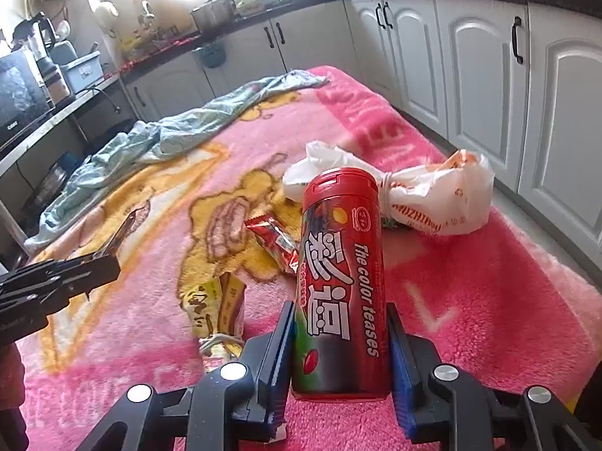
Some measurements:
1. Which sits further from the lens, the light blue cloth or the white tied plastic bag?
light blue cloth
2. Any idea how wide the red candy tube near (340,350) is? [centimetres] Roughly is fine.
3
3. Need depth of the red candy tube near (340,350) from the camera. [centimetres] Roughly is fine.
9
